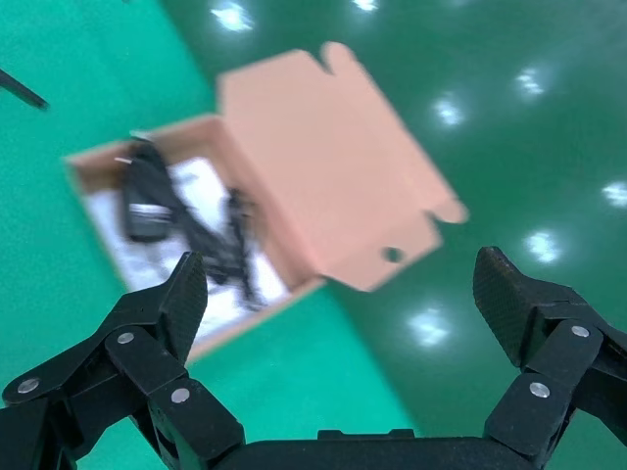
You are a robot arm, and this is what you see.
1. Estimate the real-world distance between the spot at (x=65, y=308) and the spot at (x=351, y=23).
23.4 inches
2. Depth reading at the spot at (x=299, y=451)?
2.7 inches
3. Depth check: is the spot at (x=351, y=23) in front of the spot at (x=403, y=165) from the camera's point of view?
No
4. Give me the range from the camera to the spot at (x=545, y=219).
25.7 inches
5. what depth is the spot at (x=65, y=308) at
17.0 inches
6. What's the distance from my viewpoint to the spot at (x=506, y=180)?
25.8 inches
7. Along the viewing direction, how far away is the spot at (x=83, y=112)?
20.6 inches
